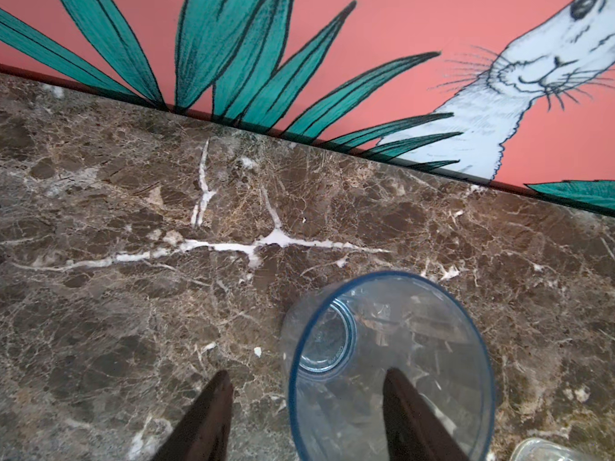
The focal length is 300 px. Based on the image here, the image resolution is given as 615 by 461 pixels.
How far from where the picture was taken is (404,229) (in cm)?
28.4

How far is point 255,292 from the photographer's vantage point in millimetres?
251

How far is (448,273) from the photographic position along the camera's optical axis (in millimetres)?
285

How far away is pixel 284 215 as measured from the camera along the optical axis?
0.265 m

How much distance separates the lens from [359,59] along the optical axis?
0.196m

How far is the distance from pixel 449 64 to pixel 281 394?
9.85 inches

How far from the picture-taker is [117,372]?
8.83 inches

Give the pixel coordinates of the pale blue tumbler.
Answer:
(420, 325)

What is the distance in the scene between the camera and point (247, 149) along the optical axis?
26.8cm

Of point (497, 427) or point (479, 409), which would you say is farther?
point (497, 427)

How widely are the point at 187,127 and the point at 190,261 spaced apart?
0.109 meters

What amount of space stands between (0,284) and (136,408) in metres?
0.128

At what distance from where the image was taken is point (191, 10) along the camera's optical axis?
0.176m

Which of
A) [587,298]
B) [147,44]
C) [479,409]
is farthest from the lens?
[587,298]

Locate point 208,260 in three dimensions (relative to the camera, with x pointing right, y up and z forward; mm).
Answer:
(-81, -22, 248)

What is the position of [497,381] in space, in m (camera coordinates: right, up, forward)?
(0.167, -0.124, 0.277)

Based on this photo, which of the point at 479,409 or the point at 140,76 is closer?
the point at 479,409

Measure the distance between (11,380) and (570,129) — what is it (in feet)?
1.450
